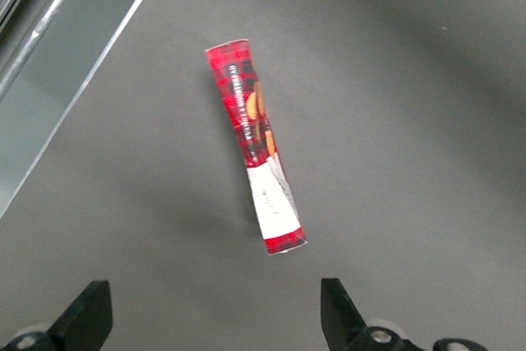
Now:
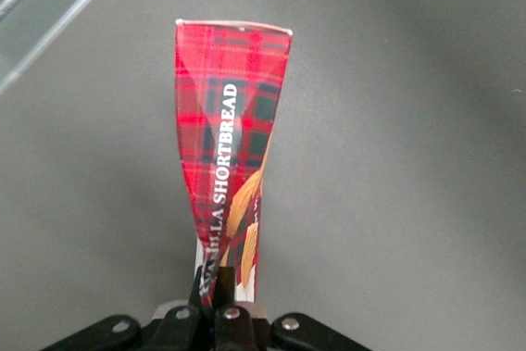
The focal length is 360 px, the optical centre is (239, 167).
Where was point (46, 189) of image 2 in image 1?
[121, 158]
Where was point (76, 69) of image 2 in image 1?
[128, 71]
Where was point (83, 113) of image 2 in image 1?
[137, 100]
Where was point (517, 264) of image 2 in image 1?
[469, 155]
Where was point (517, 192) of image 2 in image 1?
[459, 102]
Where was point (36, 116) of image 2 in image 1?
[106, 108]
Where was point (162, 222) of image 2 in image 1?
[205, 168]
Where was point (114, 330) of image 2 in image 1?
on the gripper
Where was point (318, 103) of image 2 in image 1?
[300, 63]
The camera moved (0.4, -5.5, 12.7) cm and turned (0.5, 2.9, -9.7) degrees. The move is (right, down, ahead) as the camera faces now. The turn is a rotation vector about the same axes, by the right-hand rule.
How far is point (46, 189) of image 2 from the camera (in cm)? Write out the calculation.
In image 1: (121, 158)
Lens distortion: small
Without the rotation = (121, 158) rotated by (-0.5, -2.9, 9.7) degrees = (104, 139)
Shift in x = 104 - 46 = 58 px
Pixels from centre = 104 - 239 = -135 px
Depth = (focal length × move right - pixels from centre × move ahead) / shift = (360 × 0.4 - (-135) × 12.7) / 58 = (144 - (-1714.5)) / 58 = 1858.5 / 58 = 32.0 cm
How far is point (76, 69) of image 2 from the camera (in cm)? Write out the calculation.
In image 1: (128, 71)
Lens distortion: small
Without the rotation = (128, 71) rotated by (-0.5, -2.9, 9.7) degrees = (126, 54)
Shift in x = 126 - 76 = 50 px
Pixels from centre = 126 - 239 = -113 px
Depth = (focal length × move right - pixels from centre × move ahead) / shift = (360 × 0.4 - (-113) × 12.7) / 50 = (144 - (-1435.1)) / 50 = 1579.1 / 50 = 31.6 cm
